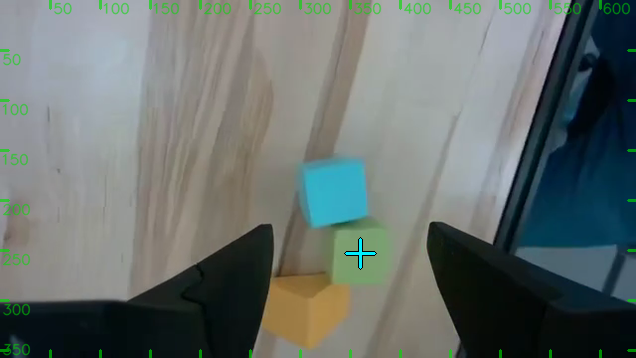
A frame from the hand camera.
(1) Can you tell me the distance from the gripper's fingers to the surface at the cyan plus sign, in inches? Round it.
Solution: 2
